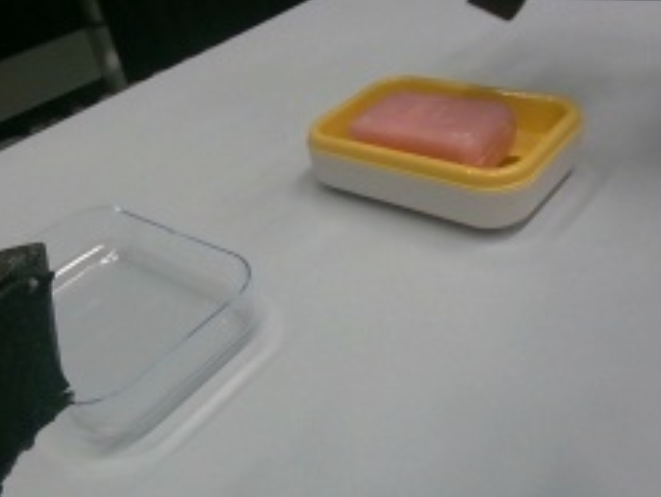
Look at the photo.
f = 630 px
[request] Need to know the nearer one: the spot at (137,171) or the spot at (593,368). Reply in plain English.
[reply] It looks like the spot at (593,368) is nearer.
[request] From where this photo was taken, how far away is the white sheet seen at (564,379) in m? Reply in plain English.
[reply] Depth: 0.233 meters.
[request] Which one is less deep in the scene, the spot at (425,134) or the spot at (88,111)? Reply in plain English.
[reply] The spot at (425,134) is closest.
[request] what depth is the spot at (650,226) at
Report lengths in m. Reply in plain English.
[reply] Looks like 0.297 meters.
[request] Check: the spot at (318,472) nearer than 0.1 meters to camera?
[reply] no
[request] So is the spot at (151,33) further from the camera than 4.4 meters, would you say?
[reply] no
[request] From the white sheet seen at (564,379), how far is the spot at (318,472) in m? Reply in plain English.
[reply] Estimated: 0.096 meters.
